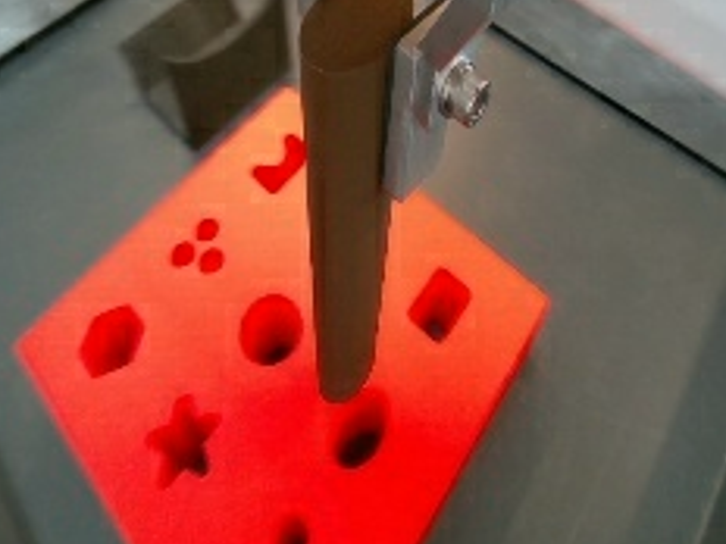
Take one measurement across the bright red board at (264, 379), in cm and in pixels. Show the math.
Real size ≈ 23.0 cm
Opposite edges: (114, 254), (431, 518)
Apparent size = √((431 - 114)² + (518 - 254)²) = 413 px
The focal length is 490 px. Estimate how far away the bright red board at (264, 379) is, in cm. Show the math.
Distance = focal length × real size / apparent size = 490 × 23.0 / 413 = 27.3 cm
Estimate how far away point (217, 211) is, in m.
0.336
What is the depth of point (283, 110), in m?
0.380
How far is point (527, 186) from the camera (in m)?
0.401
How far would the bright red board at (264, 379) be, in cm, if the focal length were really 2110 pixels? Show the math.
Distance = focal length × real size / apparent size = 2110 × 23.0 / 413 = 117.5 cm
